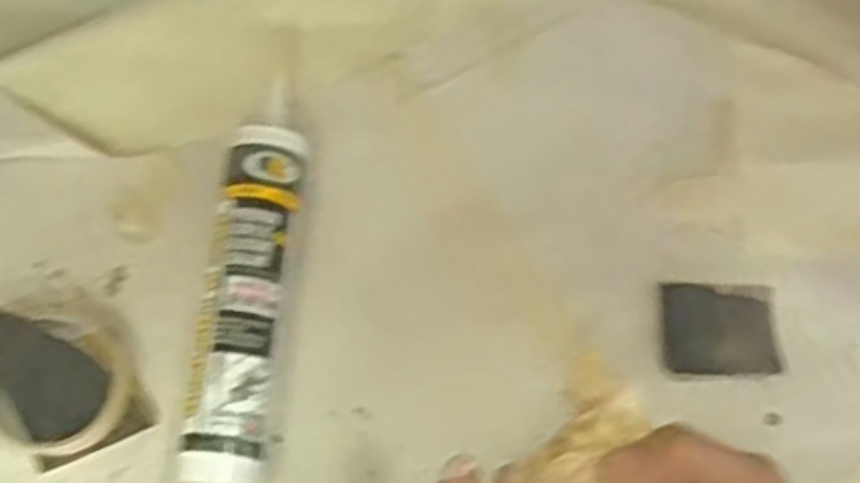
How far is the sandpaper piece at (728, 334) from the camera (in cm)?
63.7
